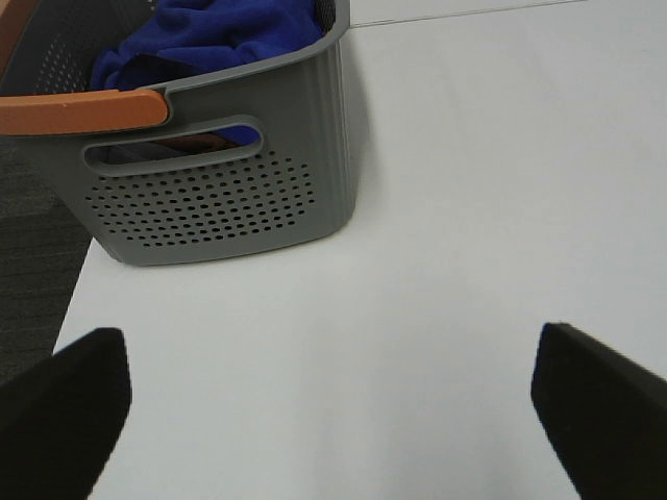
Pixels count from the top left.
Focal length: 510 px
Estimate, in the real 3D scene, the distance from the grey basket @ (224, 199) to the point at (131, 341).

14.1 centimeters

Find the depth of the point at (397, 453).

34.1 centimeters

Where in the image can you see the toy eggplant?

This photo doesn't show any toy eggplant.

